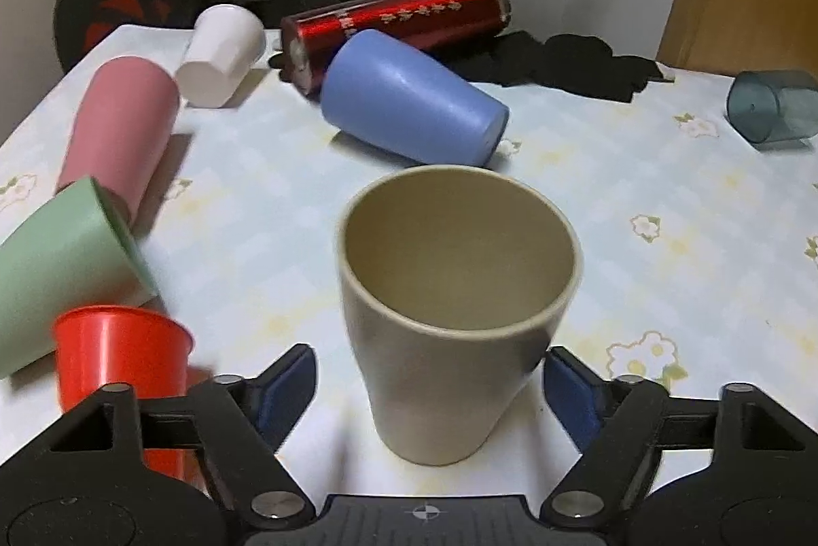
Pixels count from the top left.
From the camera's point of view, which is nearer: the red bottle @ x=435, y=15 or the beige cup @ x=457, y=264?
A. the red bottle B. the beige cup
B
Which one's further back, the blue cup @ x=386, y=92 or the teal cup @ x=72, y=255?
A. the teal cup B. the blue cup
B
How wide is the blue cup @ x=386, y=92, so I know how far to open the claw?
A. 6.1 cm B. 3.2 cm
A
